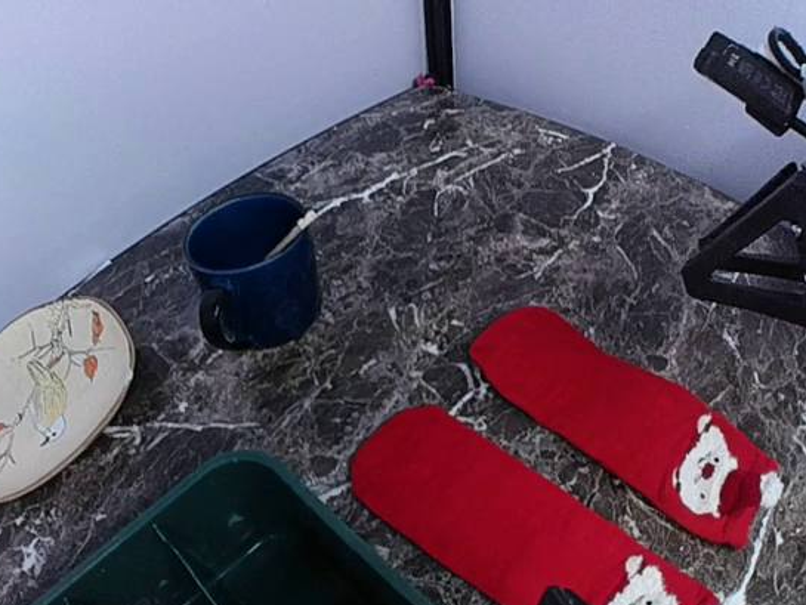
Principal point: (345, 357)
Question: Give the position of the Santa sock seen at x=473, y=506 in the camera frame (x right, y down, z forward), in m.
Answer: 0.073, 0.085, 0.276

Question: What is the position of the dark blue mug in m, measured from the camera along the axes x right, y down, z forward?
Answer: -0.057, -0.037, 0.335

